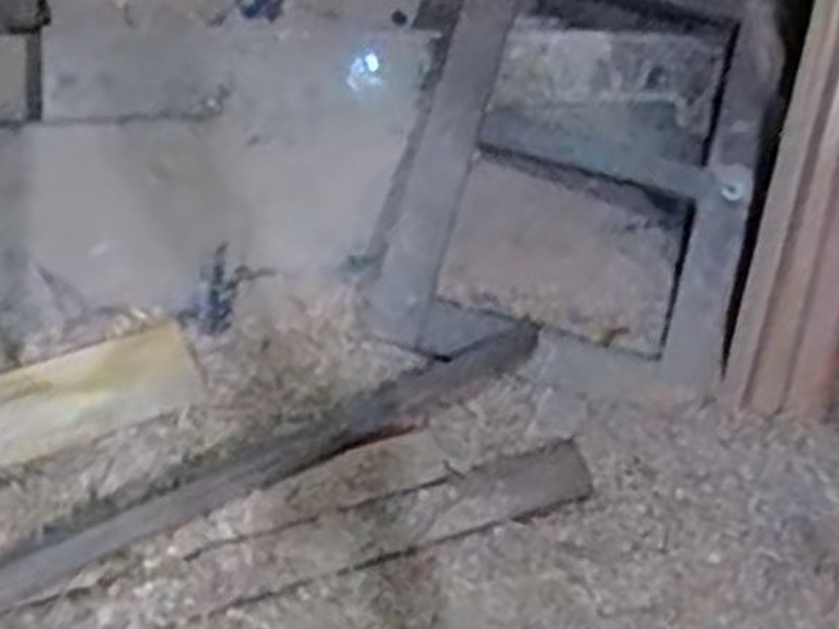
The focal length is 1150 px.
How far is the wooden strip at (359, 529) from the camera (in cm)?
103.7
